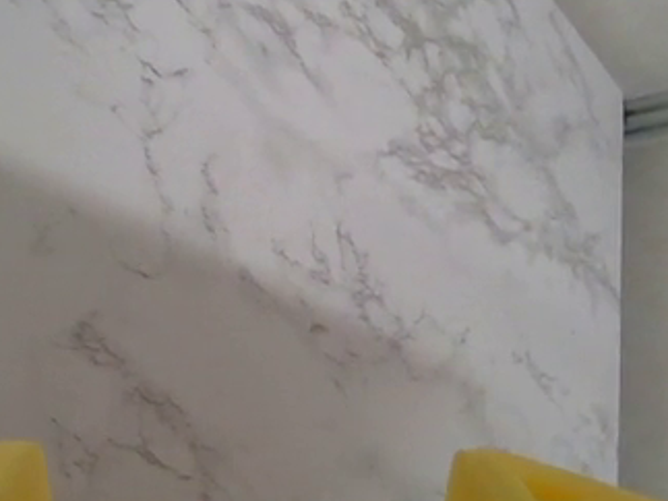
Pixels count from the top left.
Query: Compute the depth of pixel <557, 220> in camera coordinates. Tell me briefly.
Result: 69.2 cm or so.
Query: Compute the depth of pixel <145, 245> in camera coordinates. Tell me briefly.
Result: 34.2 cm or so.
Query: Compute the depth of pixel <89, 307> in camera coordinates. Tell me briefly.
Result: 31.6 cm or so.
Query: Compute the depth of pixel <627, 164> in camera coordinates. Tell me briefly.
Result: 91.6 cm or so.
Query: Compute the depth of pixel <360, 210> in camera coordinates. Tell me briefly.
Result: 47.1 cm or so.
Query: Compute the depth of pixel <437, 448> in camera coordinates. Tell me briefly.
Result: 50.5 cm or so.
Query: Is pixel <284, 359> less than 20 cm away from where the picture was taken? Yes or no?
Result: no
